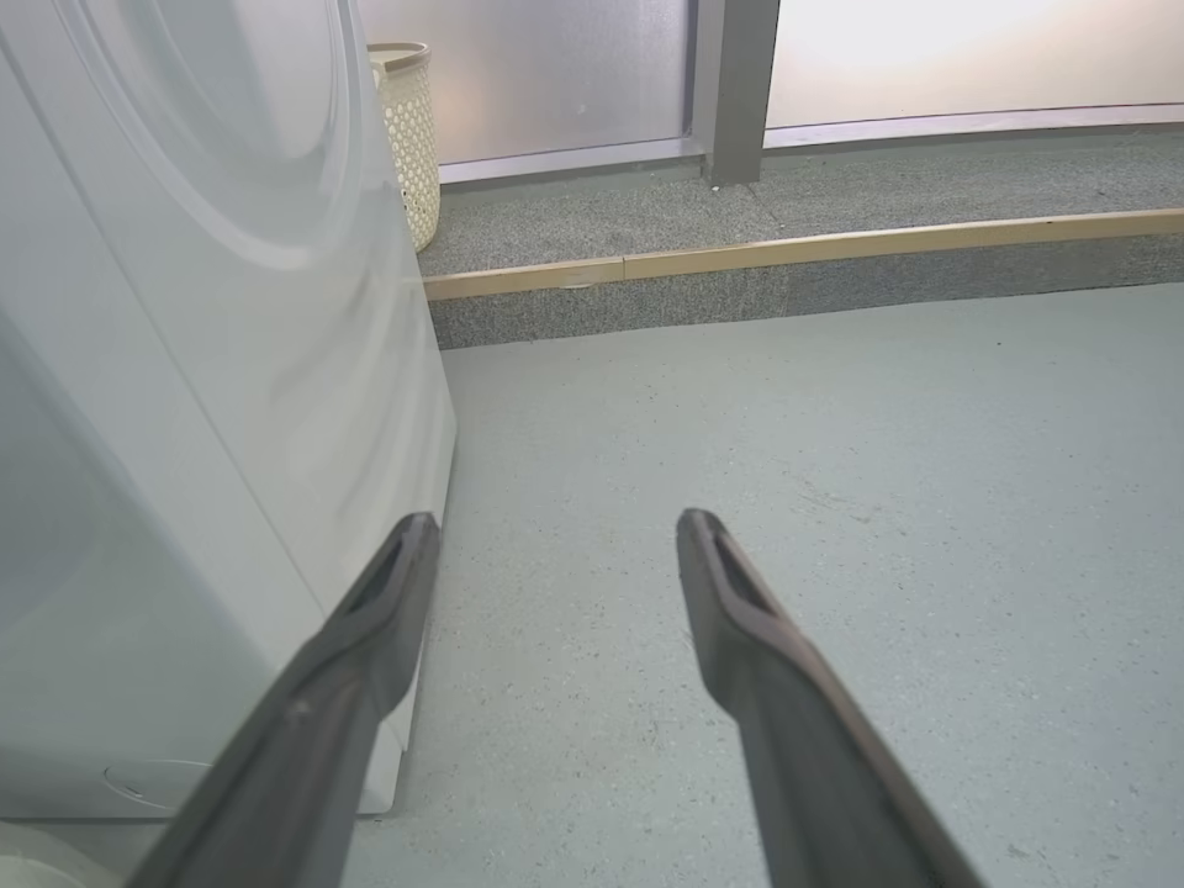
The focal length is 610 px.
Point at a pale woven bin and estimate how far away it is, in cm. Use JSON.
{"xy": [397, 59], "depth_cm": 73.7}
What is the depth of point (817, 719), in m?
0.070
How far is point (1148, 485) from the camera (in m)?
0.624
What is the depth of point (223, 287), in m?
0.269
